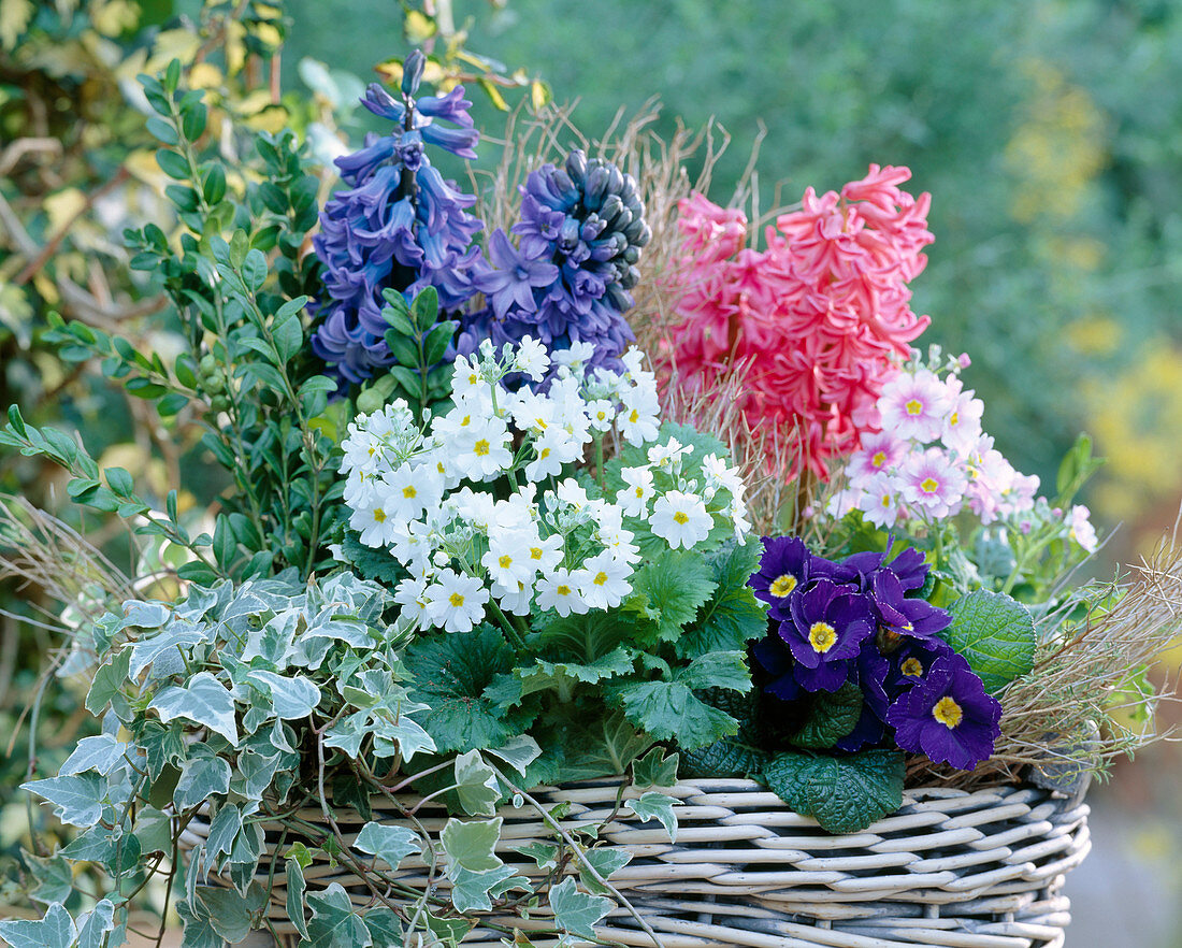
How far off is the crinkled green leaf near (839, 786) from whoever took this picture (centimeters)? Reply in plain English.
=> The z-distance from the camera to the crinkled green leaf near (839, 786) is 42.4 cm.
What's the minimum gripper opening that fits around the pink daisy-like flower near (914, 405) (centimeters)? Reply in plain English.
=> The span of the pink daisy-like flower near (914, 405) from edge to edge is 2.5 cm.
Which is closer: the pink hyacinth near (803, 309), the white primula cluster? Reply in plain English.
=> When the pink hyacinth near (803, 309) and the white primula cluster are compared by distance to the camera, the closer is the white primula cluster.
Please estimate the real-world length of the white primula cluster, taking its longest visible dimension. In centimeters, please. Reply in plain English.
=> Based on the photo, the length of the white primula cluster is estimated at 11.7 cm.
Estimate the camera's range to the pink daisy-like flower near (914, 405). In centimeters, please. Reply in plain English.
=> The pink daisy-like flower near (914, 405) sits 51.0 cm from the camera.
